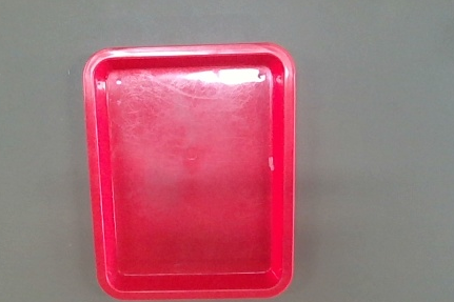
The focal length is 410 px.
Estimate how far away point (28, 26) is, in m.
0.533
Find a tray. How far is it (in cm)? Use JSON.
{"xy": [191, 175], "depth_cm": 56.0}
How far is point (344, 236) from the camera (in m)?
0.568
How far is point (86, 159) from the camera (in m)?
0.561
